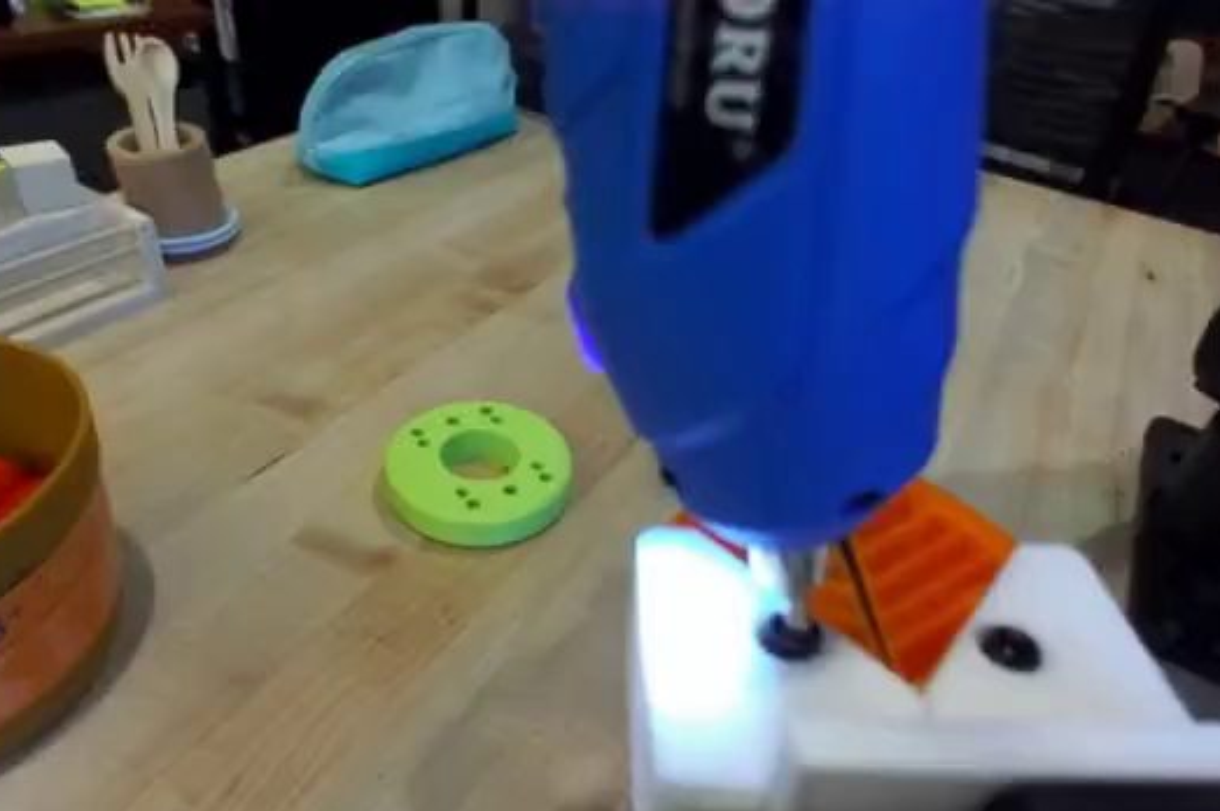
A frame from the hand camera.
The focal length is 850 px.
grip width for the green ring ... 3.4 in
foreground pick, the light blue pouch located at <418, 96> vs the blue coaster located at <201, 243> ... The blue coaster
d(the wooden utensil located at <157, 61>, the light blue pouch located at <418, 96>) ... 8.2 in
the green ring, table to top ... 0.8 in
